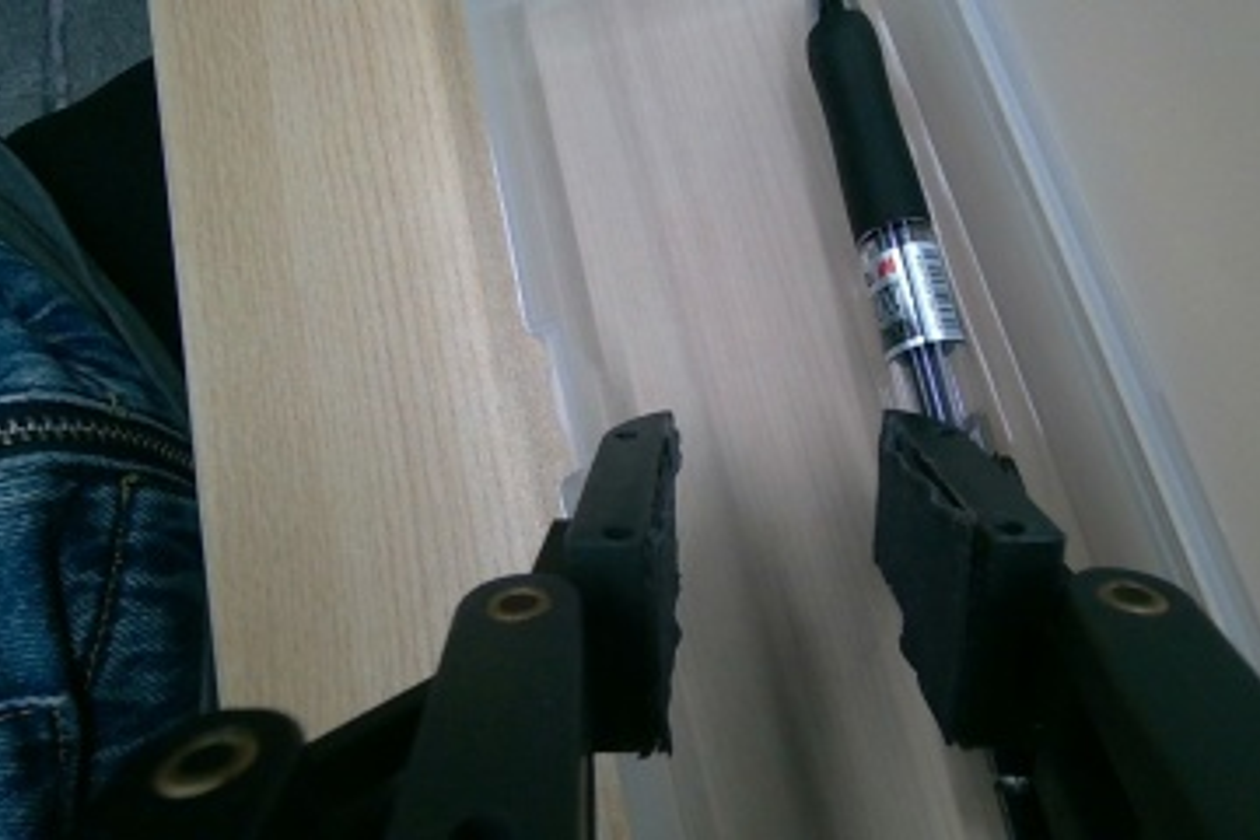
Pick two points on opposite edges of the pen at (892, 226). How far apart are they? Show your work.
Real span ≈ 1.1 cm
Endpoints: (855, 237), (929, 216)
Span in pixels = √((929 - 855)² + (237 - 216)²) = 77 px
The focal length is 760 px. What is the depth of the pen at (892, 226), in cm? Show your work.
Distance from the camera = focal length × real span / span in pixels = 760 × 1.1 / 77 = 10.9 cm
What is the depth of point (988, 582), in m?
0.068
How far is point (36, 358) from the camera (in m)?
0.158
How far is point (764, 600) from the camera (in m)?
0.112
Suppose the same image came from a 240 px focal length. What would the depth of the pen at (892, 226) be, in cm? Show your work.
Distance from the camera = focal length × real span / span in pixels = 240 × 1.1 / 77 = 3.4 cm
